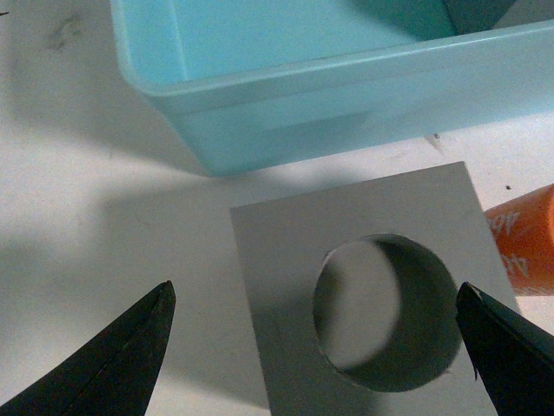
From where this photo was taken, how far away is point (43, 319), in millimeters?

182 mm.

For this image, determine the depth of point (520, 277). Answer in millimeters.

143 mm.

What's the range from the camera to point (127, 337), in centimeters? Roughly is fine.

7 cm.

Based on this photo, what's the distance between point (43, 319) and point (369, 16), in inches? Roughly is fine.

11 in.

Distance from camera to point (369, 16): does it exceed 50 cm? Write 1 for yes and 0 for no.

0

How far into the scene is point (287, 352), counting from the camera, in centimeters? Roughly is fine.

11 cm.

